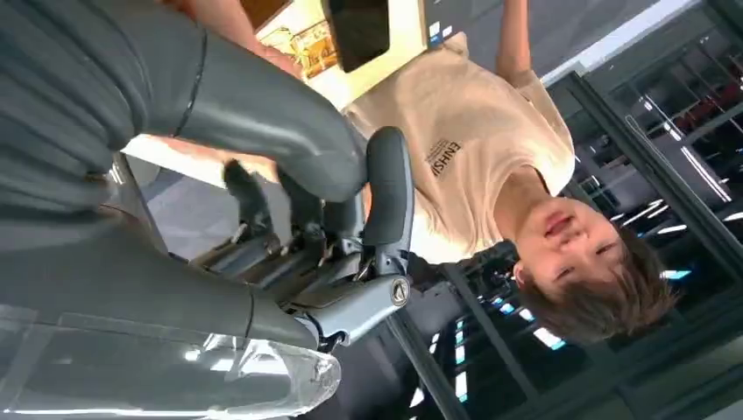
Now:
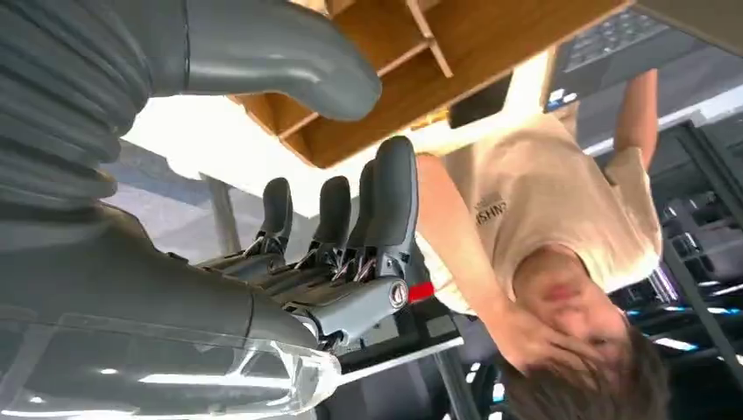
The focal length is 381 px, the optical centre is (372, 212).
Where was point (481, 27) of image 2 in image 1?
out of view
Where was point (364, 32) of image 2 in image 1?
out of view
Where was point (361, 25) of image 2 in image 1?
out of view
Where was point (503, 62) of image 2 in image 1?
out of view
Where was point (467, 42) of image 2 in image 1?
out of view
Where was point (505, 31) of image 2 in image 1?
out of view
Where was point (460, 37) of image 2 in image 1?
out of view
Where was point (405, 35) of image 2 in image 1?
out of view
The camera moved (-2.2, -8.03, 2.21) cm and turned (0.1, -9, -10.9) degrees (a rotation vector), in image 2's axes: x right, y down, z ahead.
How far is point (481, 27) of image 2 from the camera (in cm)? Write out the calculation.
Match in image 1: out of view, so can't triangulate
Depth ≈ 20.7 cm
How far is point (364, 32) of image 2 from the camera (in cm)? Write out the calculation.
Match in image 1: out of view, so can't triangulate
Depth ≈ 20.3 cm
